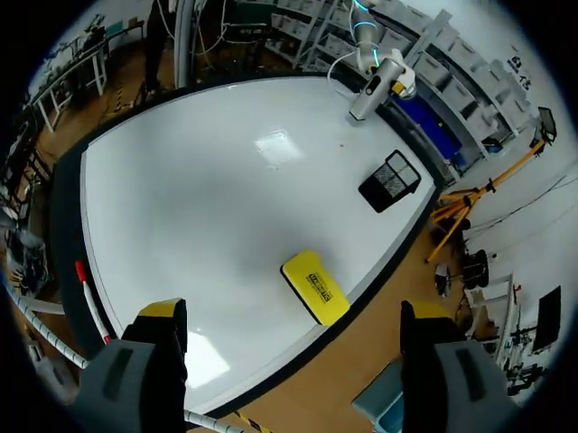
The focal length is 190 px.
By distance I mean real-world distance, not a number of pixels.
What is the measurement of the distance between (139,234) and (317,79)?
71.0cm

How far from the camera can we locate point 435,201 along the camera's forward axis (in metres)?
0.484

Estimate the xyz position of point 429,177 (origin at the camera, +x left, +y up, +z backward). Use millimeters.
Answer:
(-471, 152, -526)

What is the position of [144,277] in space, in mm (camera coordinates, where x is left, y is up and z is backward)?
(209, -80, -199)

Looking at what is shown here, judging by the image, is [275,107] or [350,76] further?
[350,76]

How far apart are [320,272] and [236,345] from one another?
155 millimetres

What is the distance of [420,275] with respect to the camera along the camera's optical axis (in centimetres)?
136.3

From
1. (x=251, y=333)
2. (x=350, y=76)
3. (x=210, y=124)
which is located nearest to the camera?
(x=251, y=333)

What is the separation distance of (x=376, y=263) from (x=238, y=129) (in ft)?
1.234

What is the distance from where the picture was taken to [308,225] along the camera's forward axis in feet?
1.012

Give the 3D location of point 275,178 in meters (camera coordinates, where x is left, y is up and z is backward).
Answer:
(0.031, 0.075, -0.325)

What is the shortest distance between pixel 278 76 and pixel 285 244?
550 millimetres

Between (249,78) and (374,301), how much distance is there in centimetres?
138.9

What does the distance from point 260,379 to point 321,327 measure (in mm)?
121

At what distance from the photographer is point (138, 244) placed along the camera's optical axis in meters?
0.211

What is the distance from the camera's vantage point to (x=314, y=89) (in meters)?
0.508

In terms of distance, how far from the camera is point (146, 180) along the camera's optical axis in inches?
9.82

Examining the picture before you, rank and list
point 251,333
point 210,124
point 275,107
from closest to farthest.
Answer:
point 251,333
point 210,124
point 275,107

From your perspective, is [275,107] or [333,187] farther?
[275,107]

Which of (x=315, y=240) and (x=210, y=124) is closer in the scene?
(x=315, y=240)

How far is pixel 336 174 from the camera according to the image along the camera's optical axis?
0.373 metres

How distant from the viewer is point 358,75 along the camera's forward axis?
1779mm

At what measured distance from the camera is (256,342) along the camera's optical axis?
0.216 m
